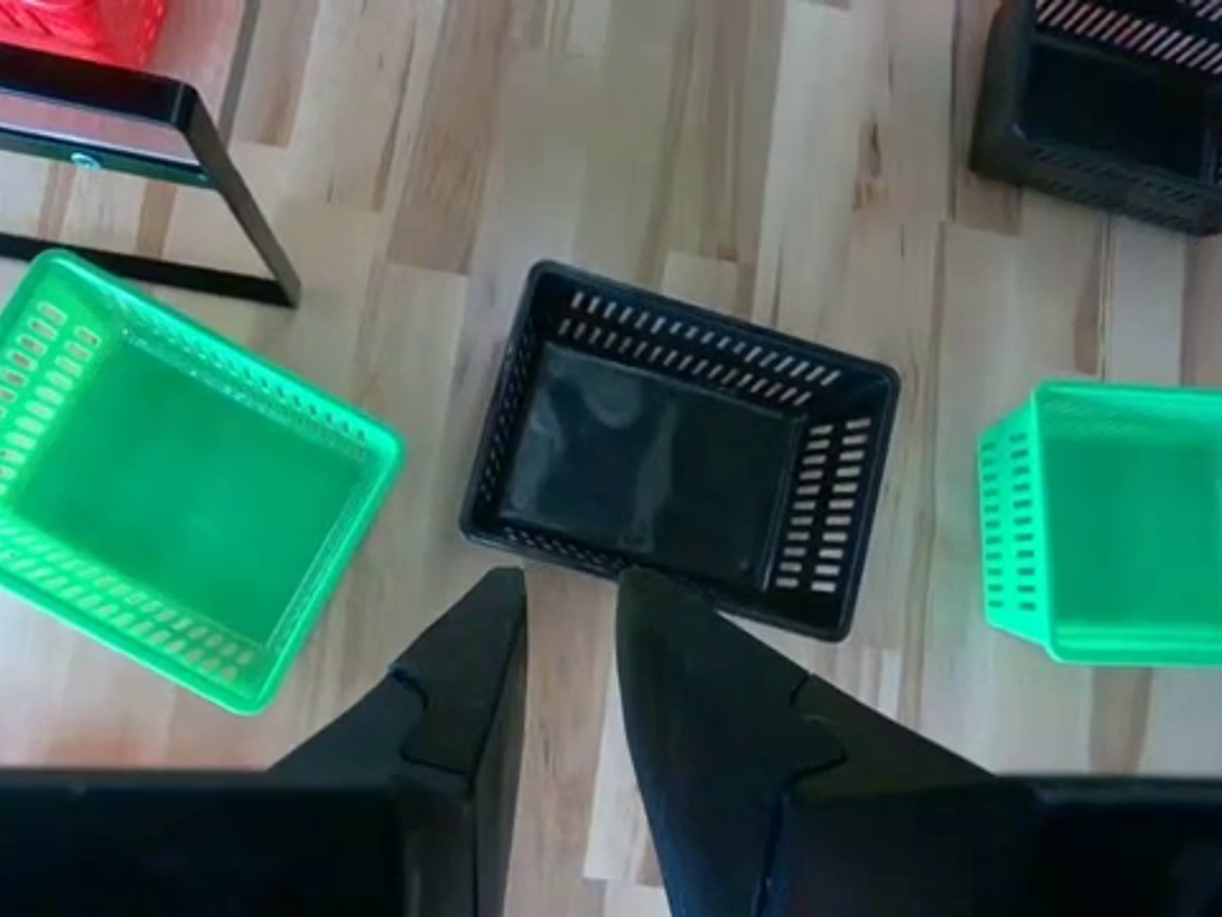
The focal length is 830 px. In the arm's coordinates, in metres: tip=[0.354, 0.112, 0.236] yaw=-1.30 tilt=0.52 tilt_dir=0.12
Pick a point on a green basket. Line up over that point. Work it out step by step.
Green basket: pixel (1146, 482)
Where the gripper would land: (486, 605)
Offset right in the picture ≈ 0.313 m
Offset up in the picture ≈ 0.056 m
Picture right, in the arm's axes = (cos(yaw), sin(yaw)) = (cos(-1.30), sin(-1.30)) = (0.267, -0.964)
Picture up, in the arm's axes = (-sin(yaw), cos(yaw)) = (0.964, 0.267)
Move = offset right * picture right + offset up * picture up = 0.313 * (0.267, -0.964) + 0.056 * (0.964, 0.267) = (0.138, -0.287) m
Goal = tip + move = (0.354, 0.112) + (0.138, -0.287) = (0.492, -0.175) m
Distance to move = sqrt(0.138^2 + (-0.287)^2) = 0.318 m
Already lined up (within 0.02 m)? 0.318 >= 0.02, so no
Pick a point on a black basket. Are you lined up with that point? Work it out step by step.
Black basket: pixel (683, 457)
Where the gripper would land: (486, 605)
Offset right in the picture ≈ 0.089 m
Offset up in the picture ≈ 0.066 m
Picture right, in the arm's axes = (cos(yaw), sin(yaw)) = (cos(-1.30), sin(-1.30)) = (0.267, -0.964)
Picture up, in the arm's axes = (-sin(yaw), cos(yaw)) = (0.964, 0.267)
Move = offset right * picture right + offset up * picture up = 0.089 * (0.267, -0.964) + 0.066 * (0.964, 0.267) = (0.087, -0.068) m
Goal = tip + move = (0.354, 0.112) + (0.087, -0.068) = (0.441, 0.044) m
Distance to move = sqrt(0.087^2 + (-0.068)^2) = 0.110 m
Lined up (within 0.02 m)? 0.110 >= 0.02, so no
